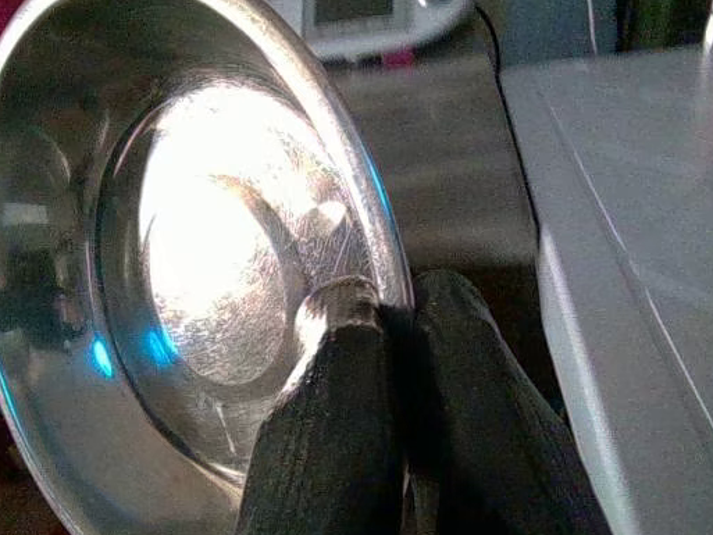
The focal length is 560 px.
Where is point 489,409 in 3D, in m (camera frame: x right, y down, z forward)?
(0.015, 0.016, 0.063)

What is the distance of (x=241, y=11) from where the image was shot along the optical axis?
87 millimetres

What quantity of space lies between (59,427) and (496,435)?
14.8cm

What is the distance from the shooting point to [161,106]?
145 mm

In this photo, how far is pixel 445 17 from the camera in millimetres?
568

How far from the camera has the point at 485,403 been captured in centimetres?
6.4

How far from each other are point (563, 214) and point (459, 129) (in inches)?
5.85

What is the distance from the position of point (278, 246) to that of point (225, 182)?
23 mm

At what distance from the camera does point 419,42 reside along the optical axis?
1.890 feet

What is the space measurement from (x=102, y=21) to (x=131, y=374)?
0.104 meters

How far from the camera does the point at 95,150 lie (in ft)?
0.516

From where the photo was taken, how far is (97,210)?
0.167m

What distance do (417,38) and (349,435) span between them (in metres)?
0.576

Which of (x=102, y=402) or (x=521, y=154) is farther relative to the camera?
(x=521, y=154)

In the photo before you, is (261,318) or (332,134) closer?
(332,134)

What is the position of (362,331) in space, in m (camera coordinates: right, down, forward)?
(0.001, 0.009, 0.075)

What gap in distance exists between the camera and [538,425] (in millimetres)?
62

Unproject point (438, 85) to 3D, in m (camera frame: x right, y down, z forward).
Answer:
(0.076, -0.170, 0.522)

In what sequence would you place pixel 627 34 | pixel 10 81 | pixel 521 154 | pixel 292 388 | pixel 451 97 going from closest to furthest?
pixel 292 388
pixel 10 81
pixel 521 154
pixel 451 97
pixel 627 34

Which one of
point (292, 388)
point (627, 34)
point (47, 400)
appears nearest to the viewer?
point (292, 388)

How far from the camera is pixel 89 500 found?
15.4 centimetres

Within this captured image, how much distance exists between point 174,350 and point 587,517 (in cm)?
13.2
